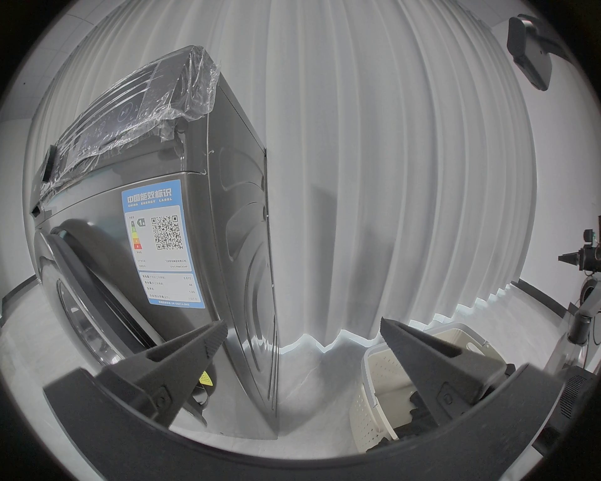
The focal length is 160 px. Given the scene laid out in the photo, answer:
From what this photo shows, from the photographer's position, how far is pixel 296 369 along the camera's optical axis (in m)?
0.598

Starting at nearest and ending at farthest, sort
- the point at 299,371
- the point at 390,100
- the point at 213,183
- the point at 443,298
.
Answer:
the point at 213,183 < the point at 390,100 < the point at 299,371 < the point at 443,298

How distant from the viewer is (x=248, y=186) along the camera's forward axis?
27.6cm

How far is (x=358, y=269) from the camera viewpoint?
66.8 centimetres

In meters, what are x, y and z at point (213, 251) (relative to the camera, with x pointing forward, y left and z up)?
(0.135, 0.078, -0.010)

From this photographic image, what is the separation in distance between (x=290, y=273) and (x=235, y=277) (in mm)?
434

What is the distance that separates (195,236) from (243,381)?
0.674 feet

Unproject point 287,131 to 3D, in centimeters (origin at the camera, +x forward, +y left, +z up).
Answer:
(46.6, 4.0, 35.3)

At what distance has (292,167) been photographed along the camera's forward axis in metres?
0.512

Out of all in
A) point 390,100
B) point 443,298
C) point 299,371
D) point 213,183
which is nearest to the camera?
point 213,183

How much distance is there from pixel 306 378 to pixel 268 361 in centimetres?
34.8

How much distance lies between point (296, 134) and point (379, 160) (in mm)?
304

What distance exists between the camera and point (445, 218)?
0.594 meters

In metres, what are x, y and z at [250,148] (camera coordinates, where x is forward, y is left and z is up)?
(0.282, 0.095, 0.177)

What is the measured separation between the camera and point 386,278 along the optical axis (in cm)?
60.2

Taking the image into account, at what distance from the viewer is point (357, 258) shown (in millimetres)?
656

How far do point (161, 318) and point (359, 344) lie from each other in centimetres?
86.4

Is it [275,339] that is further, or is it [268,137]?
[275,339]

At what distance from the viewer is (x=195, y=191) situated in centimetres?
10.9

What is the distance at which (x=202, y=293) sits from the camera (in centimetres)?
12.6

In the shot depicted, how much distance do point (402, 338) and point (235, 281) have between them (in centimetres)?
18.0

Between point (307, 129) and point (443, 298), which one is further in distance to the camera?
point (443, 298)
